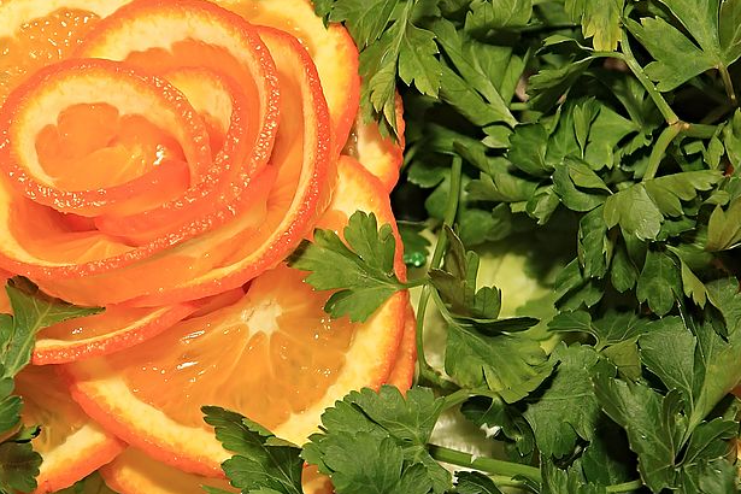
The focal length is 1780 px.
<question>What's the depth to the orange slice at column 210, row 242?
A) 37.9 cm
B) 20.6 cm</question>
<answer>A</answer>
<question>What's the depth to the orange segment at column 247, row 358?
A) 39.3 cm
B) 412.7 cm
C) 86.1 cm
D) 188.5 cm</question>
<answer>A</answer>
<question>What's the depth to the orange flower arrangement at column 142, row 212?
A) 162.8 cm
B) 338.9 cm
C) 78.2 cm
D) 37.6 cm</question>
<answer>D</answer>
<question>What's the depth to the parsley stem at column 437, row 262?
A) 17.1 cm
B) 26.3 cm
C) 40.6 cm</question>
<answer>C</answer>
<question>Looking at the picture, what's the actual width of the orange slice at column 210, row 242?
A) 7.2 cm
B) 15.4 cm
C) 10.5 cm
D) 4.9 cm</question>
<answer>A</answer>
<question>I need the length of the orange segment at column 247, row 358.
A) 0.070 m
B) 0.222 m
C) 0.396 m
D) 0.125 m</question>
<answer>A</answer>
